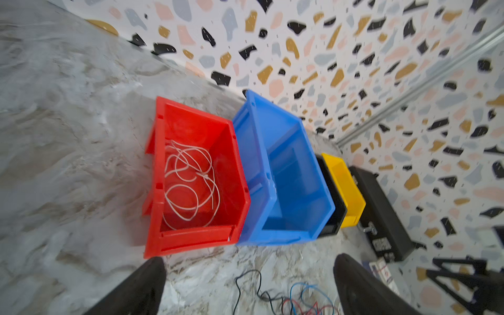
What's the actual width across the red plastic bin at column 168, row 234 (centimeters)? Looks like 12.0 cm.
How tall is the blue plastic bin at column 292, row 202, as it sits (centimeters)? Its top is 11.3 cm up.
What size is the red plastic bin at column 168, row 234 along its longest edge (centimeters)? It's about 18.0 cm long.
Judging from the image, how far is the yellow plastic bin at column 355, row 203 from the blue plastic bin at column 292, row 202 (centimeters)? Roughly 24.3 cm.
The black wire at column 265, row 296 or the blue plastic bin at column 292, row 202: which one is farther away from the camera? It's the blue plastic bin.
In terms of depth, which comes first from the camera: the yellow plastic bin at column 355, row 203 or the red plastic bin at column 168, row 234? The red plastic bin sits closer.
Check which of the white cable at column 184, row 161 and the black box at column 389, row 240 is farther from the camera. That would be the black box.
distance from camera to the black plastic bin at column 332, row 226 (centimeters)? Looks like 39.9 cm.
